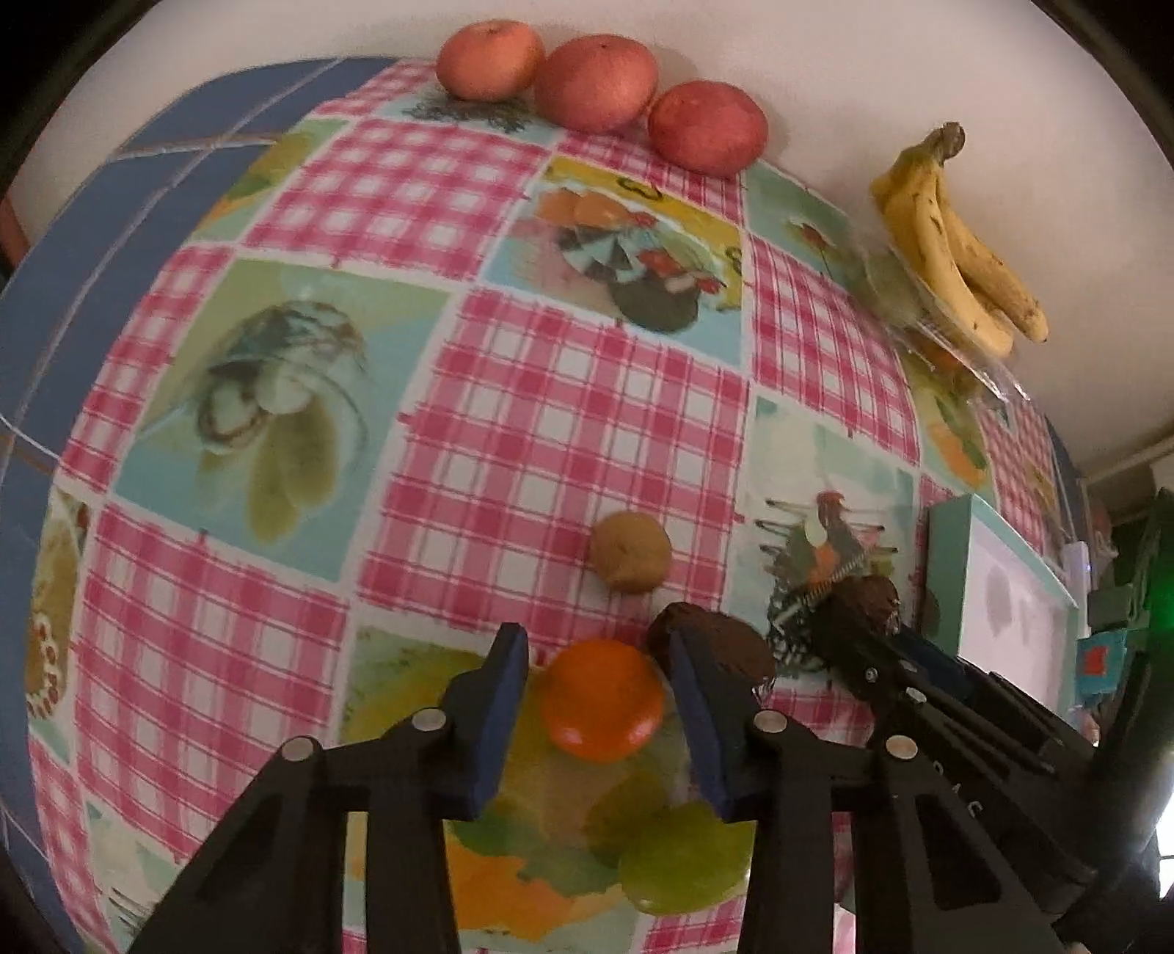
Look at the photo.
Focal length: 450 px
Tell me the distance from the viewpoint to the small orange fruit at x=602, y=698. (in centimeters) Round it. Just the number.
11
dist the tan round fruit at x=632, y=552 to the small orange fruit at x=602, y=698? (in centimeters) Round it. Just the number.
4
How far into the scene is the pink checked fruit-print cloth, counting from the camera? (in centimeters) Round it. Just the number.
16
Determine whether the tan round fruit at x=632, y=552 is narrower than 6 centimetres. (yes/no)
yes
distance from the pink checked fruit-print cloth at x=558, y=412 to the green grape at x=683, y=856? (in centimeters) Round it. Just the number.
15
